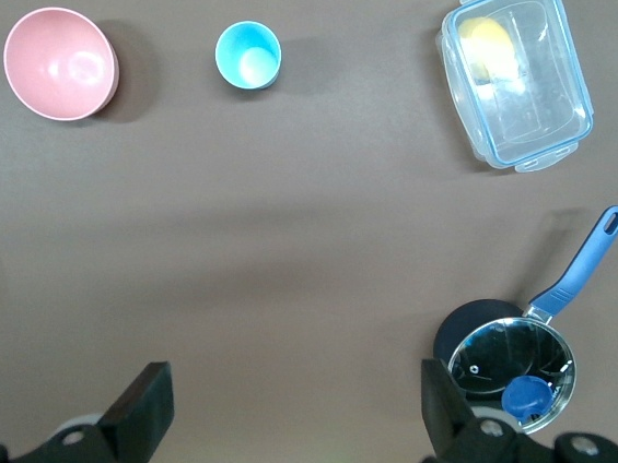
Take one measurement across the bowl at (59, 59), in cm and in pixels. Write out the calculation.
Actual size: about 13.6 cm
Opposite edges: (61, 8), (61, 120)
Apparent size = 120 - 8 = 112 px
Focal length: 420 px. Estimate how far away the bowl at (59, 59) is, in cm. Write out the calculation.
Distance = focal length * actual size / apparent size = 420 * 13.6 / 112 = 51.0 cm
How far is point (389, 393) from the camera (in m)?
0.648
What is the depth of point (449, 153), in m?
0.591
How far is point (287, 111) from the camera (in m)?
0.580
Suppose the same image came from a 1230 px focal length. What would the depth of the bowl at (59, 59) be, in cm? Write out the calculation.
Distance = focal length * actual size / apparent size = 1230 * 13.6 / 112 = 149.4 cm
